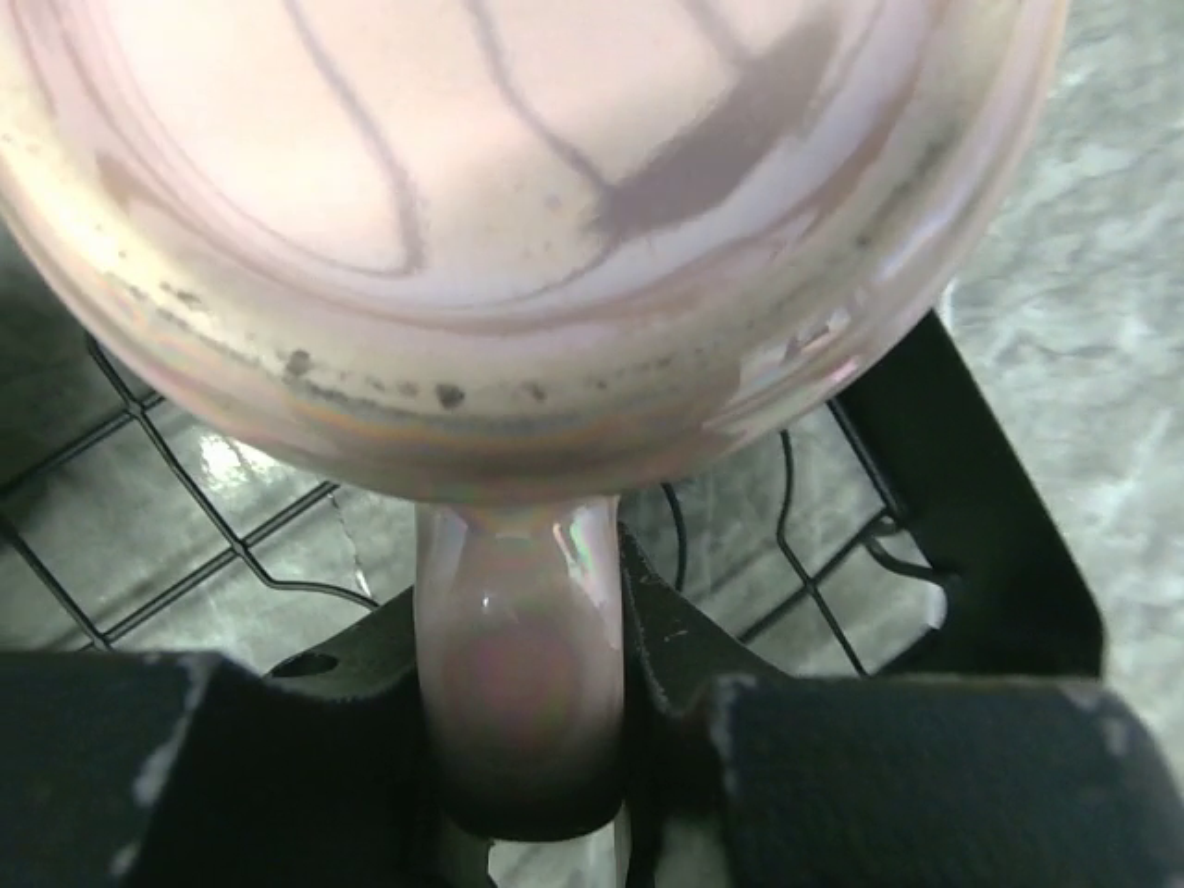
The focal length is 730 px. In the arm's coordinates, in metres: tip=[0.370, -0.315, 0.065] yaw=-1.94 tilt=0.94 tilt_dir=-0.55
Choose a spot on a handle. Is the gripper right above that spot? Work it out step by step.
Handle: at (520, 655)
Where the gripper would land: (560, 534)
Error right in the image ≈ -0.018 m
Error up in the image ≈ -0.006 m
Image right, in the arm's axes = (cos(yaw), sin(yaw)) = (cos(-1.94), sin(-1.94)) = (-0.361, -0.933)
Image up, in the arm's axes = (-sin(yaw), cos(yaw)) = (0.933, -0.361)
Move = error right * image right + error up * image up = -0.018 * (-0.361, -0.933) + (-0.006) * (0.933, -0.361) = (0.001, 0.019) m
Goal = tip + move = (0.370, -0.315) + (0.001, 0.019) = (0.371, -0.296) m
Distance to move = sqrt(0.001^2 + 0.019^2) = 0.019 m
Lined up (within 0.02 m)? 0.019 < 0.02, so yes
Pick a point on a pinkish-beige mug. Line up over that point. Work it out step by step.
Pinkish-beige mug: at (491, 259)
Where the gripper would land: (560, 534)
Error right in the image ≈ -0.023 m
Error up in the image ≈ 0.031 m
Image right, in the arm's axes = (cos(yaw), sin(yaw)) = (cos(-1.94), sin(-1.94)) = (-0.361, -0.933)
Image up, in the arm's axes = (-sin(yaw), cos(yaw)) = (0.933, -0.361)
Move = error right * image right + error up * image up = -0.023 * (-0.361, -0.933) + 0.031 * (0.933, -0.361) = (0.037, 0.010) m
Goal = tip + move = (0.370, -0.315) + (0.037, 0.010) = (0.407, -0.305) m
Distance to move = sqrt(0.037^2 + 0.010^2) = 0.038 m
Lined up before moving (within 0.02 m)? 0.038 >= 0.02, so no
